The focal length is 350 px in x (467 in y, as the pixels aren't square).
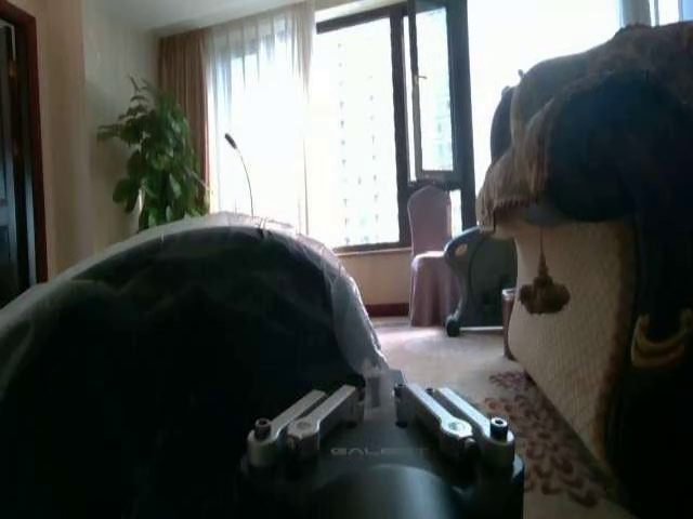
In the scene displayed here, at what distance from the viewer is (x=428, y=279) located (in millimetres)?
2661

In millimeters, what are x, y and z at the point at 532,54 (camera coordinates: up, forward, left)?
(1394, 3073, -1615)

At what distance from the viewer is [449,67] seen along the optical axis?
10.657 ft

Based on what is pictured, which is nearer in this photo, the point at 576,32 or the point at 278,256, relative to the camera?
the point at 278,256

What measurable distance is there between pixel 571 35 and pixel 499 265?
1.882 m

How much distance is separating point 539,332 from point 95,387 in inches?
45.27

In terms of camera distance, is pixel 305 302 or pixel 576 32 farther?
pixel 576 32

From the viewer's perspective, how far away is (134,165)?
2.758 meters

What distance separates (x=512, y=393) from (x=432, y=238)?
185.0 cm

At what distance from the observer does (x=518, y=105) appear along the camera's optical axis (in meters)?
1.248

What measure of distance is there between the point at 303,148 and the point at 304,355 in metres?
3.159

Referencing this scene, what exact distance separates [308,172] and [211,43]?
4.781 feet

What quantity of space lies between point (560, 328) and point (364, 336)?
0.900 meters

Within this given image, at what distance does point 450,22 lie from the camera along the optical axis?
3266 millimetres

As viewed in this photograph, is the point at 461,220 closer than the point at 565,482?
No

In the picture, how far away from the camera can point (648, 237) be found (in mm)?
652

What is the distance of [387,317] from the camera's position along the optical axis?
10.249ft

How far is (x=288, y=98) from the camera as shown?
10.928 ft

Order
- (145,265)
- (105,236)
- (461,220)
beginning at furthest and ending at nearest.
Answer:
(461,220)
(105,236)
(145,265)

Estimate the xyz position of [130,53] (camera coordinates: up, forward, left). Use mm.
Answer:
(1428, 3146, 1936)

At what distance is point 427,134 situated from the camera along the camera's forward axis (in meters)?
3.251

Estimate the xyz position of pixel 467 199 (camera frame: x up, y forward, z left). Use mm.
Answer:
(458, 3210, -1085)

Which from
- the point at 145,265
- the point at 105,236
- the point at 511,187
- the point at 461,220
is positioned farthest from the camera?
the point at 461,220
